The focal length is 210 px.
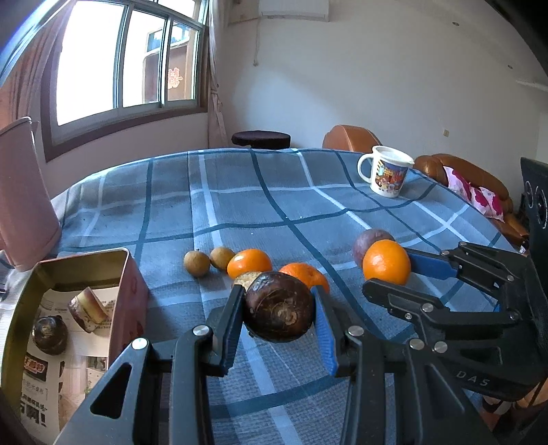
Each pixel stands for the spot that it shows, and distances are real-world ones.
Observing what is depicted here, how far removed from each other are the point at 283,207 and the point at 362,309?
203 millimetres

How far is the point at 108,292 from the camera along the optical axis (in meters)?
0.158

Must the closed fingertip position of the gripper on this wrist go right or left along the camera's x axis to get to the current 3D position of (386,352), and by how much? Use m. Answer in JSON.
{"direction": "right", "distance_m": 0.044}

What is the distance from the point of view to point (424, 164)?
6.148ft

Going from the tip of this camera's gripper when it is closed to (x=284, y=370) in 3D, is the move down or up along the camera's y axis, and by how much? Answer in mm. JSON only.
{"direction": "down", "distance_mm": 61}

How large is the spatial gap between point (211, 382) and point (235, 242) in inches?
6.17

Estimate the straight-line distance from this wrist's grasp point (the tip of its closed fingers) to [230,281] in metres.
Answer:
0.079

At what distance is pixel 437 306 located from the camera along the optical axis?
8.6cm

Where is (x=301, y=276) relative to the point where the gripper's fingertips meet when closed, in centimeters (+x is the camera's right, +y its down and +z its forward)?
(2.0, -0.3, 3.0)

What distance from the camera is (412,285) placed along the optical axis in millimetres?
199

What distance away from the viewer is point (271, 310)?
99 mm

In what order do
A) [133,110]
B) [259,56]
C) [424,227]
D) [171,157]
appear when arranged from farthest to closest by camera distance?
[259,56] > [133,110] > [171,157] > [424,227]

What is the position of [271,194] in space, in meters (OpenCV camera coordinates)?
(-0.008, -0.072, 0.359)

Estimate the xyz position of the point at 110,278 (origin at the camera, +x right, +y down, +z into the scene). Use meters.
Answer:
(-0.169, 0.043, 0.162)

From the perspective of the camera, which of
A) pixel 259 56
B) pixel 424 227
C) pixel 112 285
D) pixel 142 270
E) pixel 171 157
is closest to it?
pixel 112 285

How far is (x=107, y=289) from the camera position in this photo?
0.161 meters

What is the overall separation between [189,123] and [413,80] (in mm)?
2596

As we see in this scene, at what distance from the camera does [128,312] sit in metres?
0.119

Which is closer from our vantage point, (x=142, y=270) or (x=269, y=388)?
(x=269, y=388)

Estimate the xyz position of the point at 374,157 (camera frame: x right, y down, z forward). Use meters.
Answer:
(0.211, -0.168, 0.394)

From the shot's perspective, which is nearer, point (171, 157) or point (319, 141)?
point (171, 157)

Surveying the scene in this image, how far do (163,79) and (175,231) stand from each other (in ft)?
5.807

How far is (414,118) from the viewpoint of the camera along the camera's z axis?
1.849 m

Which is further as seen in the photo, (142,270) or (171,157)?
(171,157)

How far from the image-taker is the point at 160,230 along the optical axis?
0.836 ft

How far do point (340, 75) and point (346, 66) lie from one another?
135 mm

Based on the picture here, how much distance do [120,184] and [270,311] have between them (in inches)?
14.26
